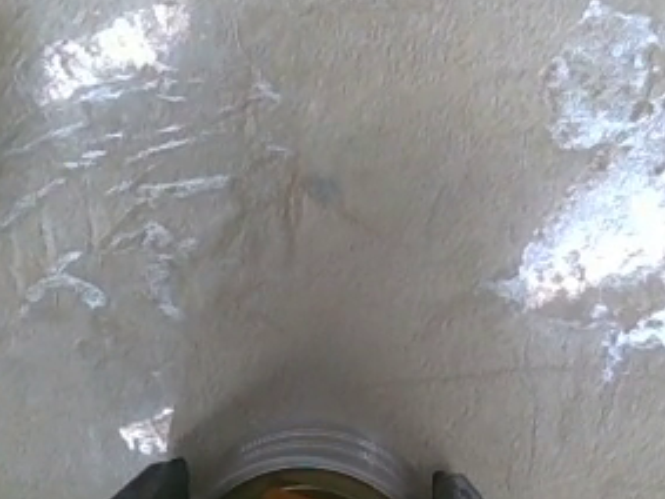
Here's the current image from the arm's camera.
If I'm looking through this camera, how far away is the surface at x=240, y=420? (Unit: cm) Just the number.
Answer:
14.8
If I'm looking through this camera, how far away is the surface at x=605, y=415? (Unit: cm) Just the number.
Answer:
14.4
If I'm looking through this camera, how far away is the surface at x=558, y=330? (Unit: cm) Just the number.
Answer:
14.0
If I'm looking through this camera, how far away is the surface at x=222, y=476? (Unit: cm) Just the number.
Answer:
14.0
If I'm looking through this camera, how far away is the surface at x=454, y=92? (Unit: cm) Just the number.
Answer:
13.3
